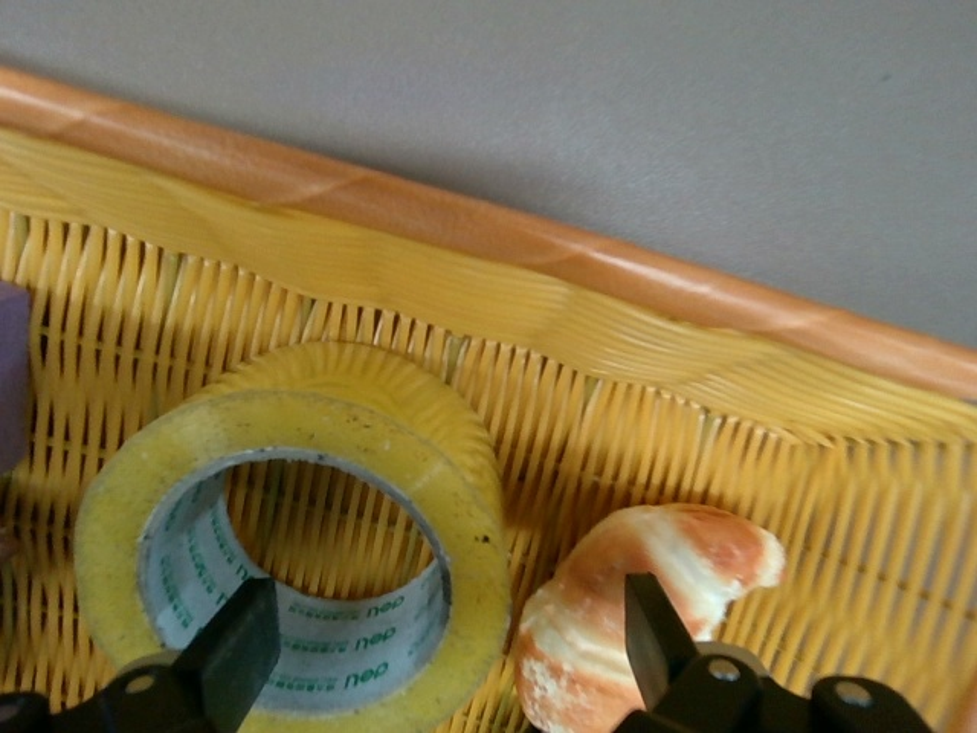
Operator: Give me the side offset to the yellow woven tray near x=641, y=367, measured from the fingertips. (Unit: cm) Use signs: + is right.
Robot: +5.2
